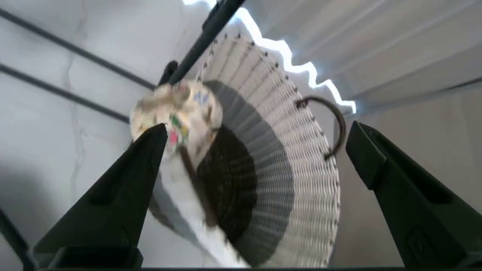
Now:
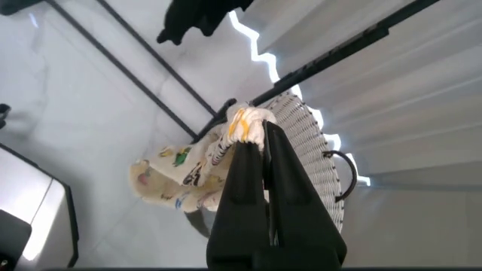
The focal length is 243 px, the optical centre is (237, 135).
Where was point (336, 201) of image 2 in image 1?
[325, 159]
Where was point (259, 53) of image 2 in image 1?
out of view
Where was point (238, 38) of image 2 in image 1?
out of view
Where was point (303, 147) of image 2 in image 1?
[269, 102]
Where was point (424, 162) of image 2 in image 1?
[412, 68]
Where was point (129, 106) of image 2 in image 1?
[30, 116]
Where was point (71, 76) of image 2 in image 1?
out of view
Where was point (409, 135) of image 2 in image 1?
[391, 41]
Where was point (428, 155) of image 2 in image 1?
[416, 58]
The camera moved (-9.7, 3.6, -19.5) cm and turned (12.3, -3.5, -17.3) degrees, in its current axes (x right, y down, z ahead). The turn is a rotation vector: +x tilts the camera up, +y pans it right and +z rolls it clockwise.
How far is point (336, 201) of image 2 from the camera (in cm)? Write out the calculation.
Match in image 1: (325, 159)
Lens distortion: small
Without the rotation = (325, 159) rotated by (-12.3, 3.5, 17.3) degrees = (327, 244)
Shift in y = 244 - 201 = 43 px
Pixels from centre = 244 - 135 = 109 px
Depth = (focal length × move down - pixels from centre × move ahead) / shift = (243 × 3.6 - 109 × (-19.5)) / 43 = (874.8 - (-2125.5)) / 43 = 3000.3 / 43 = 69.8 cm
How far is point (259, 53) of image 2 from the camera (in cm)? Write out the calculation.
Match in image 1: out of view, so can't triangulate
Depth by eye ≈ 126.4 cm
